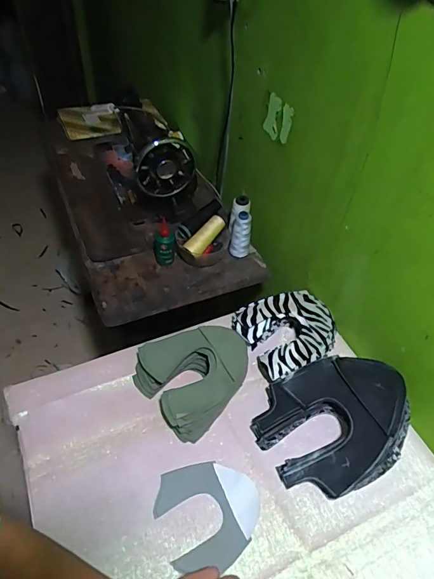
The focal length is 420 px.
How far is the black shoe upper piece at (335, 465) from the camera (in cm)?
66.4
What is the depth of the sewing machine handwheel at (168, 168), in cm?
91.0
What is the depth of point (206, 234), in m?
0.915
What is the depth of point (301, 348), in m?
0.749
